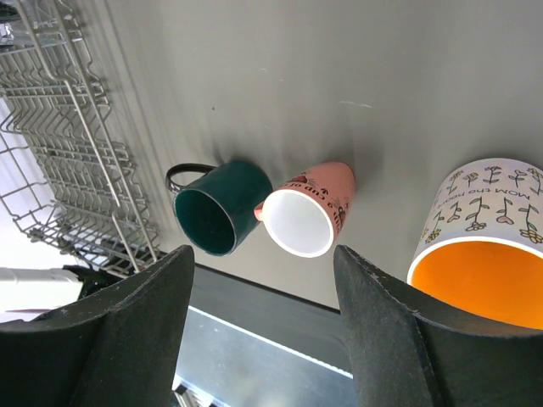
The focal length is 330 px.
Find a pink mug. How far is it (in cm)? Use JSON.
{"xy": [302, 215], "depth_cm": 28.8}
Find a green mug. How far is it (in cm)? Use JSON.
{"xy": [225, 209], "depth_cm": 33.7}
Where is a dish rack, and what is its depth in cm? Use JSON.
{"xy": [86, 208], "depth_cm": 69.2}
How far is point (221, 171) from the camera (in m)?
0.38
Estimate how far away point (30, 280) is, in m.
0.50
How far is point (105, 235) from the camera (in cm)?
69.0
